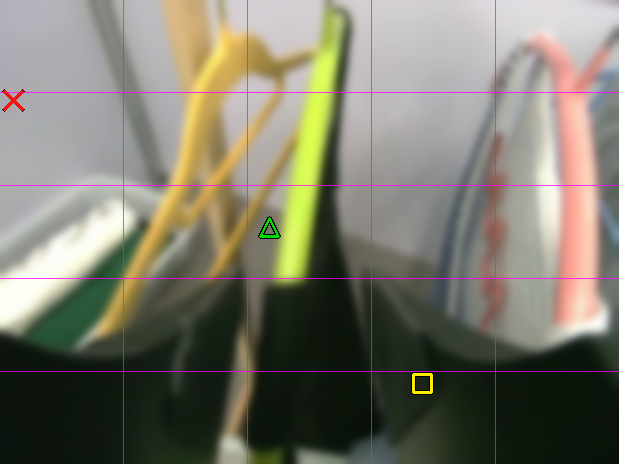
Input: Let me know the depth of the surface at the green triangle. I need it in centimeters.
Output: 79.4 cm
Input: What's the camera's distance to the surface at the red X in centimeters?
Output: 56.1 cm
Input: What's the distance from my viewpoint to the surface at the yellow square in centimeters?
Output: 7.0 cm
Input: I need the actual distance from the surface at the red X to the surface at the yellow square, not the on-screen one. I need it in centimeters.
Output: 71.4 cm
